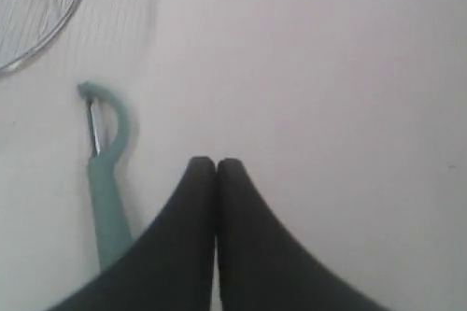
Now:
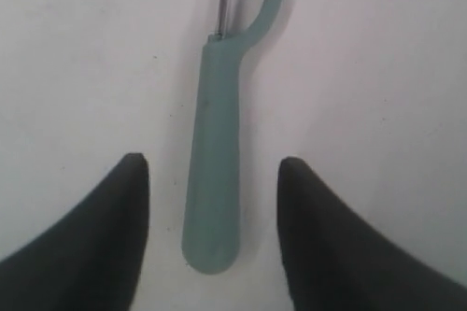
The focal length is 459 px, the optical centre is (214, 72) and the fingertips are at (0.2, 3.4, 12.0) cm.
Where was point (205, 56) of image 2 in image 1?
[89, 170]
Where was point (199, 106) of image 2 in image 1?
[92, 202]
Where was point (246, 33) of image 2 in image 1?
[111, 147]
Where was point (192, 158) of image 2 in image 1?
[95, 234]
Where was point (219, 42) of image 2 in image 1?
[96, 158]
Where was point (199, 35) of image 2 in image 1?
[83, 161]
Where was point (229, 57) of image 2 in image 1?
[104, 165]
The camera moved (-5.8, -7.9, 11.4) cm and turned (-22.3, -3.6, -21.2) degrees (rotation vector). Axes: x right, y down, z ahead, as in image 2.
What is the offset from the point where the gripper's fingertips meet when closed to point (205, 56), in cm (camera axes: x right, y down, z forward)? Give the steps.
In image 1: (89, 170)
Lens distortion: small
Without the rotation = (89, 170) rotated by (22.3, 3.6, 21.2) degrees = (124, -54)
Disparity in y = -54 − 56 = -110 px
Pixels from centre = -54 − 72 = -126 px
Depth = (focal length × move down − pixels from centre × move ahead) ÷ disparity = (459 × (-7.9) − (-126) × 11.4) ÷ (-110) = (-3626.1 − (-1436.4)) ÷ (-110) = -2189.7 ÷ (-110) = 19.9 cm
Right of the camera = (x − centre x) × depth ÷ focal length = (205 − 214) × 19.9 ÷ 459 = -0.4 cm
Down from the camera = (y − centre y) × depth ÷ focal length = (56 − 72) × 19.9 ÷ 459 = -0.7 cm
From the fingertips = (right, down, depth) − fingertips = (-0.4, -0.7, 19.9) − (0.2, 3.4, 12.0) = (-0.6, -4.1, 7.9) cm
Between the fingers? no
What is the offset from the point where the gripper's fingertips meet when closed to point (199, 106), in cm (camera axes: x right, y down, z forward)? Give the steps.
In image 1: (92, 202)
Lens distortion: small
Without the rotation = (92, 202) rotated by (22.3, 3.6, 21.2) degrees = (119, -23)
Disparity in y = -23 − 106 = -129 px
Pixels from centre = -23 − 72 = -95 px
Depth = (focal length × move down − pixels from centre × move ahead) ÷ disparity = (459 × (-7.9) − (-95) × 11.4) ÷ (-129) = (-3626.1 − (-1083)) ÷ (-129) = -2543.1 ÷ (-129) = 19.7 cm
Right of the camera = (x − centre x) × depth ÷ focal length = (199 − 214) × 19.7 ÷ 459 = -0.6 cm
Down from the camera = (y − centre y) × depth ÷ focal length = (106 − 72) × 19.7 ÷ 459 = 1.5 cm
From the fingertips = (right, down, depth) − fingertips = (-0.6, 1.5, 19.7) − (0.2, 3.4, 12.0) = (-0.8, -1.9, 7.7) cm
Between the fingers? no
